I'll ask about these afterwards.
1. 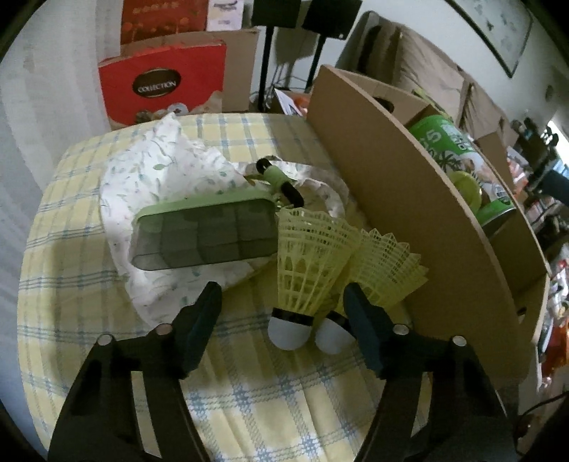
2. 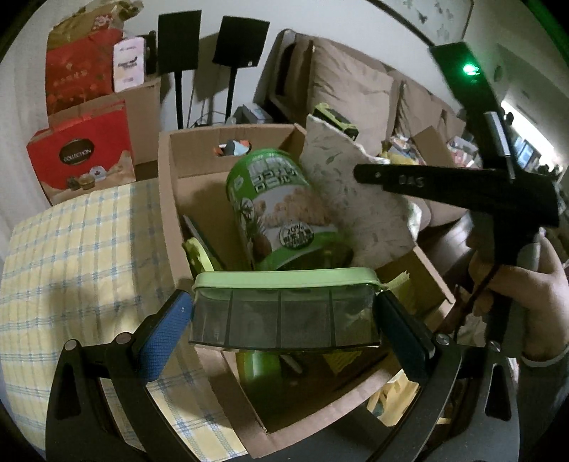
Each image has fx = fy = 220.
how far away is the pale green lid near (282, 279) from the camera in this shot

11.2cm

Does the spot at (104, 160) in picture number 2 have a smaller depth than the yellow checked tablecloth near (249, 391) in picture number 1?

no

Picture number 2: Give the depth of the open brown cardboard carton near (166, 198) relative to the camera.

17.9cm

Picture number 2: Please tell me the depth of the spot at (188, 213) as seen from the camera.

29.0cm

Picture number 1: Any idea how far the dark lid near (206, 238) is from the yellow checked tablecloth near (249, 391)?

10.2cm

